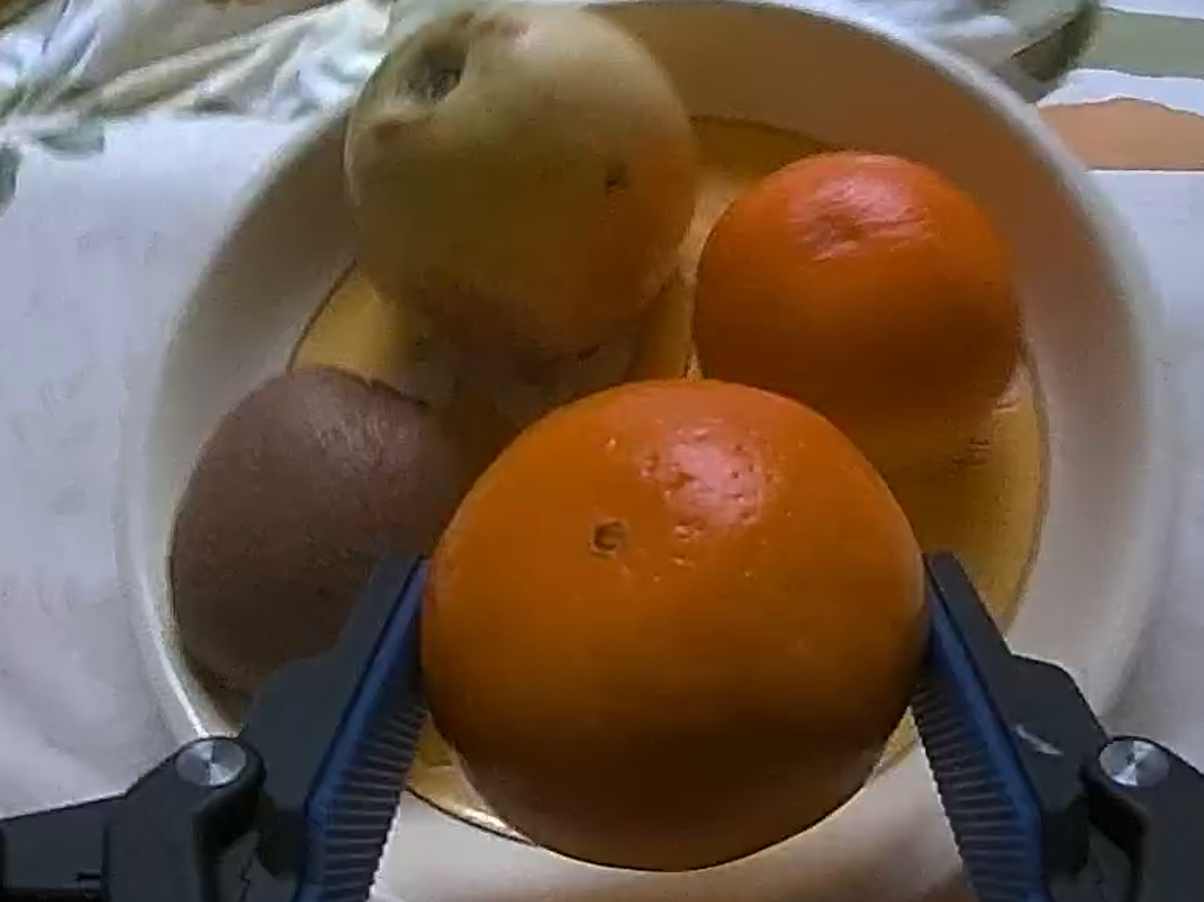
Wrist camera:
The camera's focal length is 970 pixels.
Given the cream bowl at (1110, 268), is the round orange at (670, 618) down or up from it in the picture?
down
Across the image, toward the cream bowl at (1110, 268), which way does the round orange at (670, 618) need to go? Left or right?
right
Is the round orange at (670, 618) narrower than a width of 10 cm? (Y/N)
Y
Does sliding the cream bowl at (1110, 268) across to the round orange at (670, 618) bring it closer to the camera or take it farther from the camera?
closer
